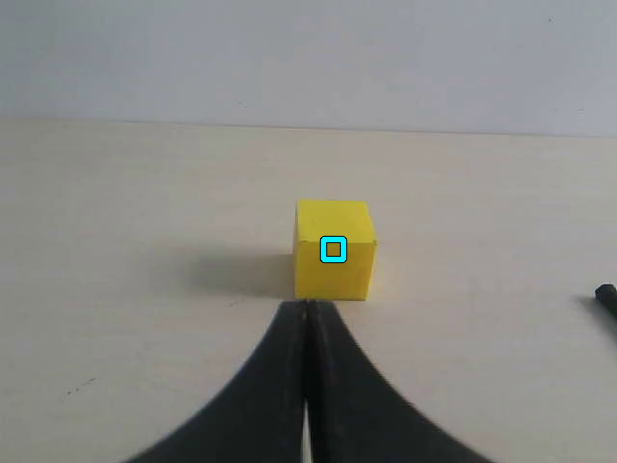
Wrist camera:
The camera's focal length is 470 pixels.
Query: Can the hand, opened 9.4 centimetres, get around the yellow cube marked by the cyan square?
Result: Yes
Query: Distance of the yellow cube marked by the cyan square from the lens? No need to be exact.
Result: 36 centimetres
